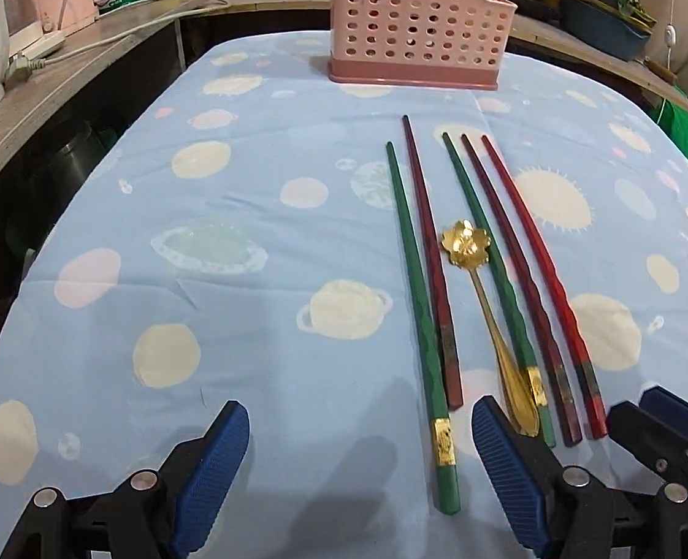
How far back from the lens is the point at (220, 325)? Around 0.173 m.
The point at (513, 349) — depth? Around 0.169 m.
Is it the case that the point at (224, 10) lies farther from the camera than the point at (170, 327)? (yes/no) yes
